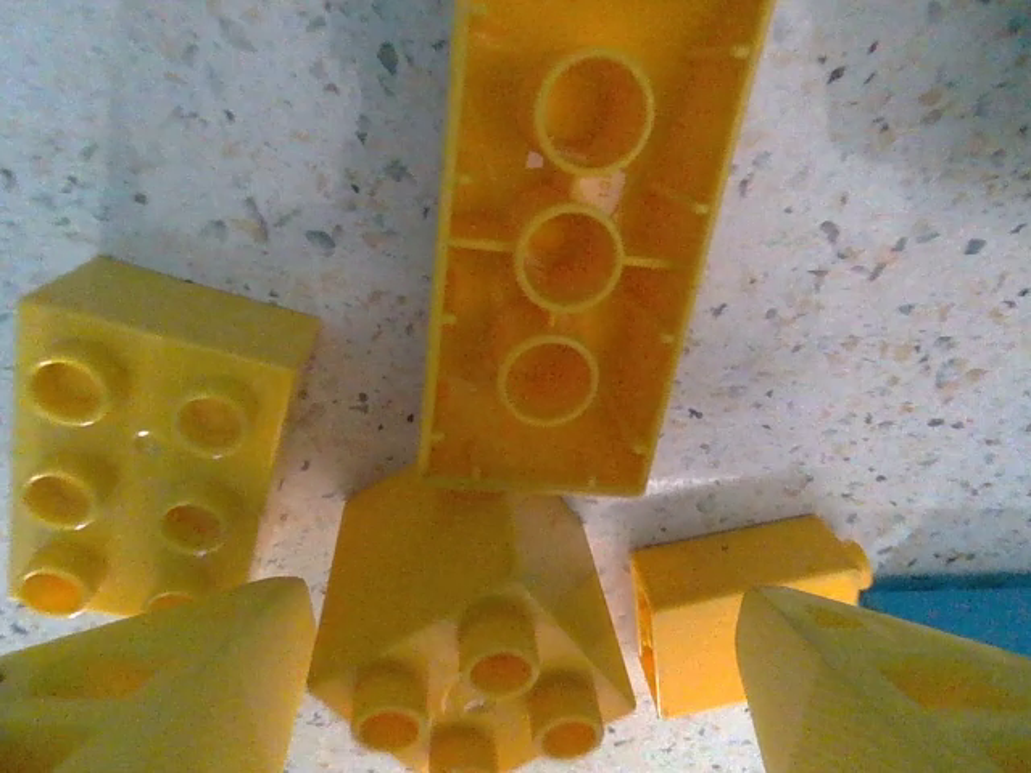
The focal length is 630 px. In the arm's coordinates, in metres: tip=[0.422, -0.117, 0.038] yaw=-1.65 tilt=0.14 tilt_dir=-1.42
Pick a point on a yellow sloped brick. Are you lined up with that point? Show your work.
Yellow sloped brick: pixel (467, 620)
Going straight down, the gripper lands at: (523, 615)
Error right in the image ≈ -0.008 m
Error up in the image ≈ 0.013 m
Image right, in the arm's axes = (cos(yaw), sin(yaw)) = (cos(-1.65), sin(-1.65)) = (-0.079, -0.997)
Image up, in the arm's axes = (-sin(yaw), cos(yaw)) = (0.997, -0.079)
Move = error right × image right + error up × image up = -0.008 × (-0.079, -0.997) + 0.013 × (0.997, -0.079) = (0.014, 0.007) m
Target = tip + move = (0.422, -0.117) + (0.014, 0.007) = (0.436, -0.110) m
Length of the move = √(0.014² + 0.007²) = 0.016 m
Lined up (within 0.02 m)? 0.016 < 0.02, so yes
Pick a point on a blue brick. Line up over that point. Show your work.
Blue brick: pixel (951, 609)
Going straight down, the gripper lands at: (523, 615)
Error right in the image ≈ 0.089 m
Error up in the image ≈ -0.024 m
Image right, in the arm's axes = (cos(yaw), sin(yaw)) = (cos(-1.65), sin(-1.65)) = (-0.079, -0.997)
Image up, in the arm's axes = (-sin(yaw), cos(yaw)) = (0.997, -0.079)
Move = error right × image right + error up × image up = 0.089 × (-0.079, -0.997) + (-0.024) × (0.997, -0.079) = (-0.031, -0.087) m
Target = tip + move = (0.422, -0.117) + (-0.031, -0.087) = (0.391, -0.204) m
Length of the move = √((-0.031)² + (-0.087)²) = 0.092 m
Lined up already (within 0.02 m)? 0.092 ≥ 0.02, so no
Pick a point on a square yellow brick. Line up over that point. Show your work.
Square yellow brick: pixel (153, 435)
Going straight down, the gripper lands at: (523, 615)
Error right in the image ≈ -0.047 m
Error up in the image ≈ 0.031 m
Image right, in the arm's axes = (cos(yaw), sin(yaw)) = (cos(-1.65), sin(-1.65)) = (-0.079, -0.997)
Image up, in the arm's axes = (-sin(yaw), cos(yaw)) = (0.997, -0.079)
Move = error right × image right + error up × image up = -0.047 × (-0.079, -0.997) + 0.031 × (0.997, -0.079) = (0.035, 0.044) m
Target = tip + move = (0.422, -0.117) + (0.035, 0.044) = (0.457, -0.073) m
Length of the move = √(0.035² + 0.044²) = 0.056 m
Lined up already (within 0.02 m)? 0.056 ≥ 0.02, so no
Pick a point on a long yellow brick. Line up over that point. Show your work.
Long yellow brick: pixel (588, 242)
Going straight down, the gripper lands at: (523, 615)
Error right in the image ≈ 0.009 m
Error up in the image ≈ 0.054 m
Image right, in the arm's axes = (cos(yaw), sin(yaw)) = (cos(-1.65), sin(-1.65)) = (-0.079, -0.997)
Image up, in the arm's axes = (-sin(yaw), cos(yaw)) = (0.997, -0.079)
Move = error right × image right + error up × image up = 0.009 × (-0.079, -0.997) + 0.054 × (0.997, -0.079) = (0.053, -0.013) m
Target = tip + move = (0.422, -0.117) + (0.053, -0.013) = (0.475, -0.130) m
Length of the move = √(0.053² + (-0.013)²) = 0.055 m
Lined up already (within 0.02 m)? 0.055 ≥ 0.02, so no
